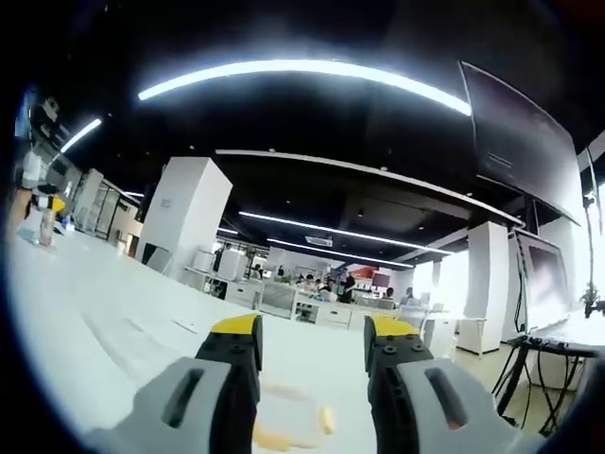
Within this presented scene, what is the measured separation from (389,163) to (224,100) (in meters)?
2.562

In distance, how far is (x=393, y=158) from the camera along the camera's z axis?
2651 millimetres

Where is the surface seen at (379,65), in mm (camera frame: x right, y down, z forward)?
(526, -1307, 1110)

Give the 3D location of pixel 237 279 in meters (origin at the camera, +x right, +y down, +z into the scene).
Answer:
(-1.031, 0.667, 2.548)

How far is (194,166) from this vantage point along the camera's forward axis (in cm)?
296.0

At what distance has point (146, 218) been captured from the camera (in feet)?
8.780

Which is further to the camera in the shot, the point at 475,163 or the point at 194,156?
the point at 194,156

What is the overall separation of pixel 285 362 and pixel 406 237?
5.113m

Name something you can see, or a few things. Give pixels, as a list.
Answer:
- white table (123, 321)
- pale storage box (288, 416)

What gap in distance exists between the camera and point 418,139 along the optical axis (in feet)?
7.198

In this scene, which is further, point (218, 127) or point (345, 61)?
point (218, 127)

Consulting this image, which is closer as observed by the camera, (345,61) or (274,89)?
(345,61)

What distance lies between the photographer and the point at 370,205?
3923 millimetres

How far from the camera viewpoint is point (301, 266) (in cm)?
486.5

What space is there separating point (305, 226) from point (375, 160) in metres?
2.681

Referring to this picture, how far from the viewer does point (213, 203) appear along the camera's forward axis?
339.0 cm

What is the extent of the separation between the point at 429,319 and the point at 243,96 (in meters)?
3.803

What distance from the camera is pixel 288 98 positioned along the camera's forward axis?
2041 mm
